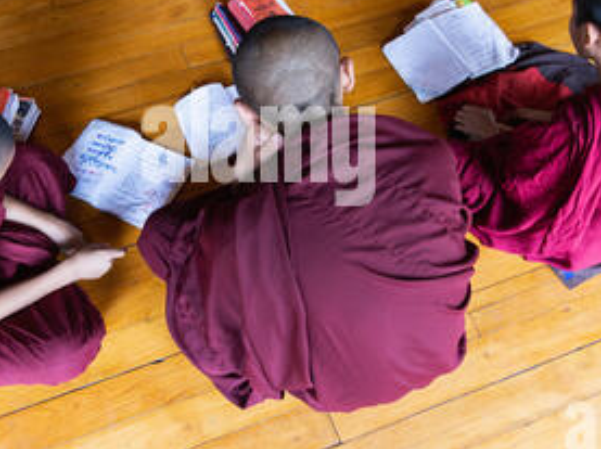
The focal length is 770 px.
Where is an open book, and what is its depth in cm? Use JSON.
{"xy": [448, 46], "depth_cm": 124.9}
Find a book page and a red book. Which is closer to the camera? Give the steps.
Book page: at (124, 172), depth: about 116.2 cm
Red book: at (257, 7), depth: about 128.5 cm
Depths: 116.2 < 128.5
Answer: book page
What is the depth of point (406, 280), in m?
0.76
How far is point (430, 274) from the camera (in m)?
0.77
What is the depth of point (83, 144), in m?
1.19
